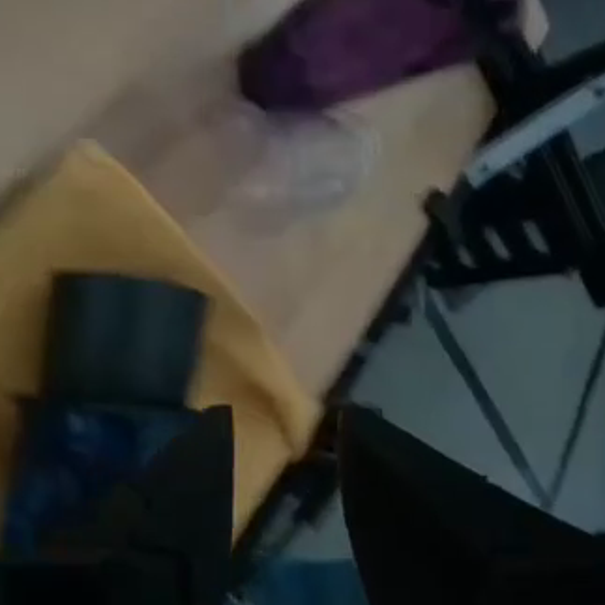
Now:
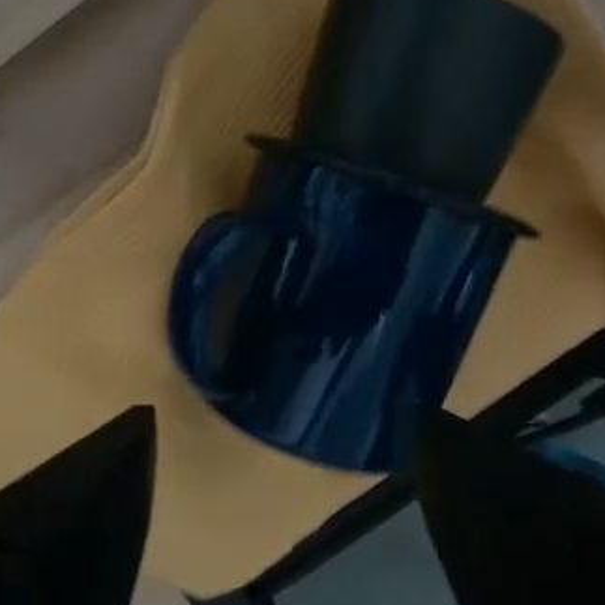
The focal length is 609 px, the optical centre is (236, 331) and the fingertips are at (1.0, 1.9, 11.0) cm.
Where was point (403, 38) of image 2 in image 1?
[118, 313]
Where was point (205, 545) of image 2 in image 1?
out of view
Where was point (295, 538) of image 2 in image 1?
out of view
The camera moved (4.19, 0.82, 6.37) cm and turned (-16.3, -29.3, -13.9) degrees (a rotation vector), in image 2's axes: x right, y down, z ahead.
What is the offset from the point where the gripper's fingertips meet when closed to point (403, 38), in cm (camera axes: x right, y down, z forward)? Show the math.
Same point in image 1: (118, 313)
Lens distortion: small
With the camera's turn undone = (118, 313) rotated by (16.3, 29.3, 13.9) degrees = (471, 136)
Shift in y = 136 - 38 = 98 px
Pixels from centre = 136 - 331 = -195 px
Depth = (focal length · move down - pixels from centre · move ahead) / shift = (609 · 0.82 - (-195) · 6.37) / 98 = (499.38 - (-1242.15)) / 98 = 1741.53 / 98 = 17.8 cm
Right of the camera = (x - centre x) · depth / focal length = (403 - 236) · 17.8 / 609 = 4.9 cm
Down from the camera = (y - centre y) · depth / focal length = (38 - 331) · 17.8 / 609 = -8.6 cm
Offset = (right, down, depth) - fingertips = (4.9, -8.6, 17.8) - (1.0, 1.9, 11.0) = (3.9, -10.5, 6.8) cm
Would closing now pinch that exact spot? no
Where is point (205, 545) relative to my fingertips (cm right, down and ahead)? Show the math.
Same point in image 1: out of view, so can't triangulate
Depth by eye ≈ 29.2 cm
Right of the camera = (x - centre x) · depth / focal length = (205 - 236) · 29.2 / 609 = -1.5 cm
Down from the camera = (y - centre y) · depth / focal length = (545 - 331) · 29.2 / 609 = 10.3 cm
Offset = (right, down, depth) - fingertips = (-1.5, 10.3, 29.2) - (1.0, 1.9, 11.0) = (-2.5, 8.4, 18.2) cm
Would closing now pinch that exact spot? no
